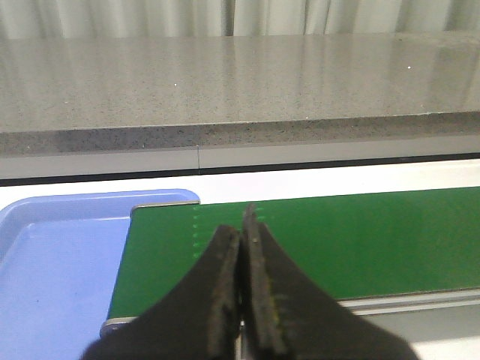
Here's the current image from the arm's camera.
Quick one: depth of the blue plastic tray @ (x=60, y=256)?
I'd say 45.1 cm.
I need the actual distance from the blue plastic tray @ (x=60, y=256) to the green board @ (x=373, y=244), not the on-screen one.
They're about 36.3 cm apart.
